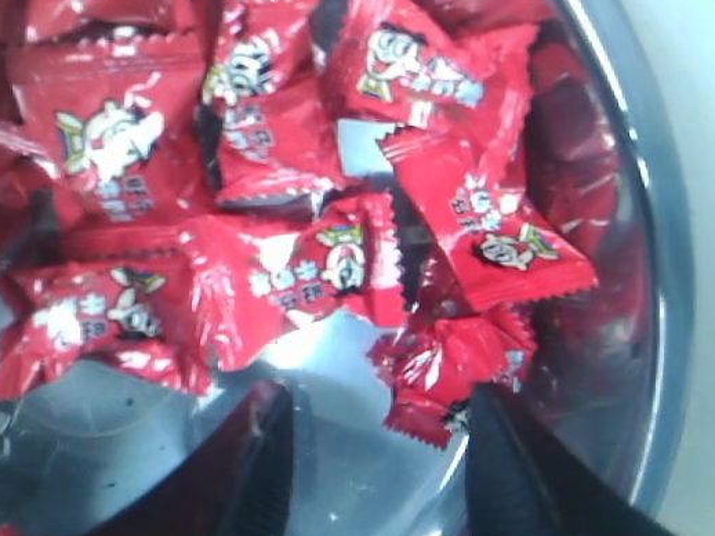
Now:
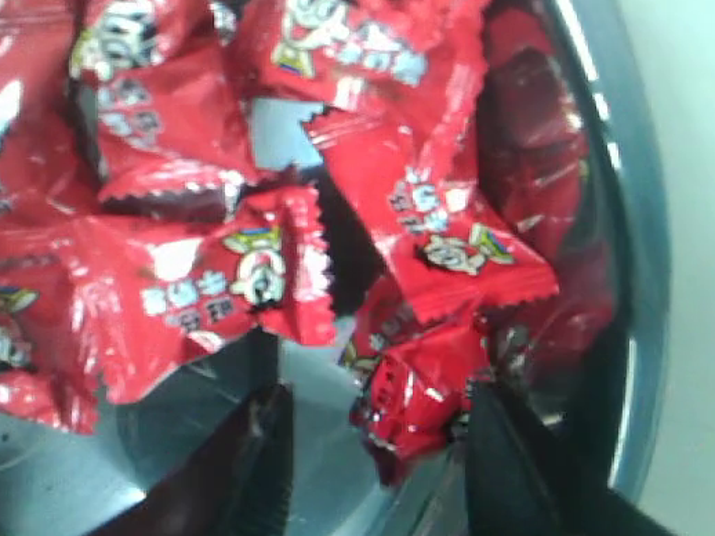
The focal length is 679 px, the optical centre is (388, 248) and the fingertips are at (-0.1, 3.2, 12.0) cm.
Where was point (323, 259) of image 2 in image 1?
[395, 253]
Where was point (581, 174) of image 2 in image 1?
[616, 185]
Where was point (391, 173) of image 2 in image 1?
[453, 180]
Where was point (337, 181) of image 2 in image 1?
[407, 188]
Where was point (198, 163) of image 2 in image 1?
[296, 172]
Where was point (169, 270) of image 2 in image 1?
[271, 259]
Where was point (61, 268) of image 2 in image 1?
[184, 258]
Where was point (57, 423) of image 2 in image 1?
[178, 385]
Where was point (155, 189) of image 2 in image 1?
[262, 193]
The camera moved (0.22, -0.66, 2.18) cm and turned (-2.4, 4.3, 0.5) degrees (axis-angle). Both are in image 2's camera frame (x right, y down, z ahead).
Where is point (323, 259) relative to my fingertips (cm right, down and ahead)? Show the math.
In image 1: (395, 253)
Lens distortion: small
Without the rotation = (395, 253) rotated by (2.4, -4.3, -0.5) degrees = (344, 225)
Disparity in y = 225 − 259 = -34 px
Pixels from centre = 225 − 248 = -23 px
Depth = (focal length × move down − pixels from centre × move ahead) ÷ disparity = (679 × (-0.66) − (-23) × 2.18) ÷ (-34) = (-448.14 − (-50.14)) ÷ (-34) = -398 ÷ (-34) = 11.7 cm
Right of the camera = (x − centre x) × depth ÷ focal length = (323 − 388) × 11.7 ÷ 679 = -1.1 cm
Down from the camera = (y − centre y) × depth ÷ focal length = (259 − 248) × 11.7 ÷ 679 = 0.2 cm
Offset = (right, down, depth) − fingertips = (-1.1, 0.2, 11.7) − (-0.1, 3.2, 12.0) = (-1.0, -3.0, -0.3) cm
Between the fingers? no
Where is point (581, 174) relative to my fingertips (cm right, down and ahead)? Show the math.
In image 1: (616, 185)
Lens distortion: small
Without the rotation = (616, 185) rotated by (2.4, -4.3, -0.5) degrees = (561, 156)
Disparity in x = 561 − 581 = -20 px
Pixels from centre = 561 − 388 = 173 px
Depth = (focal length × move right − pixels from centre × move ahead) ÷ disparity = (679 × 0.22 − 173 × 2.18) ÷ (-20) = (149.38 − 377.14) ÷ (-20) = -227.76 ÷ (-20) = 11.4 cm
Right of the camera = (x − centre x) × depth ÷ focal length = (581 − 388) × 11.4 ÷ 679 = 3.2 cm
Down from the camera = (y − centre y) × depth ÷ focal length = (174 − 248) × 11.4 ÷ 679 = -1.2 cm
Offset = (right, down, depth) − fingertips = (3.2, -1.2, 11.4) − (-0.1, 3.2, 12.0) = (3.3, -4.4, -0.6) cm
Between the fingers? no
